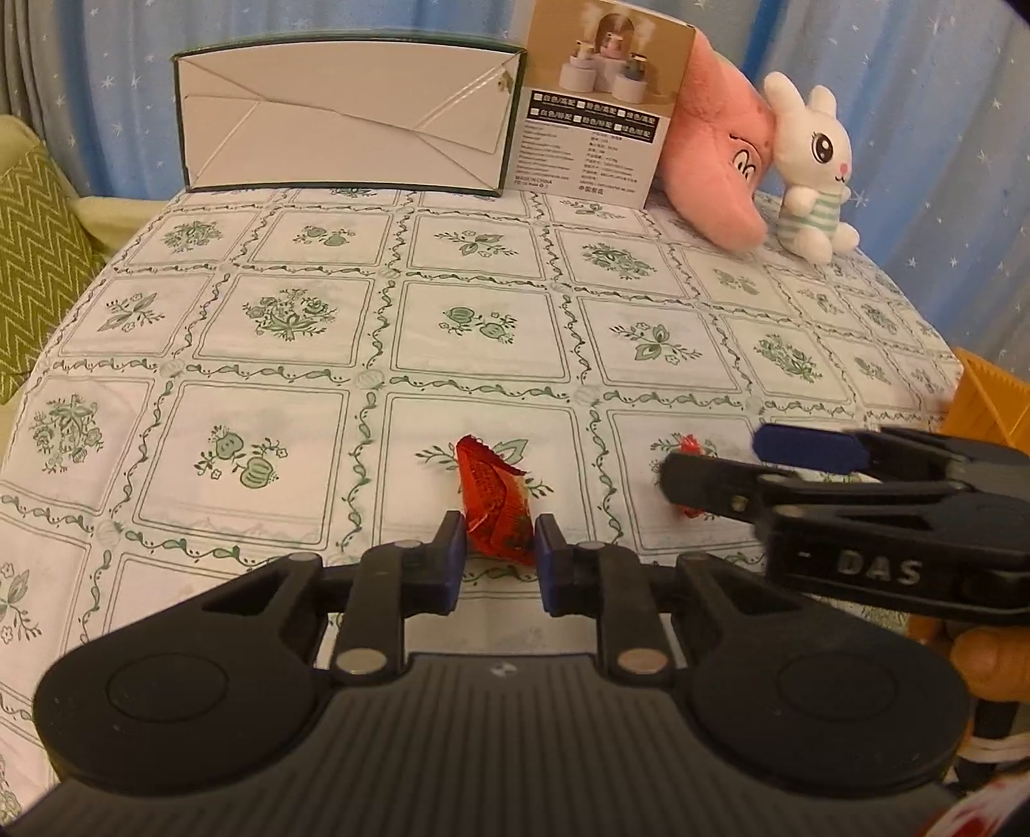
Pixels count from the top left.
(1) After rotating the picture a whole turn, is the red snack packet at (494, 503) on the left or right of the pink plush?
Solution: Left
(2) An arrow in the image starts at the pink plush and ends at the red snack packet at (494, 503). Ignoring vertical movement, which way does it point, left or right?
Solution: Left
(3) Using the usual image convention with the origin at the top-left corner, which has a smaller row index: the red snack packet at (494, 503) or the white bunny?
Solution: The white bunny
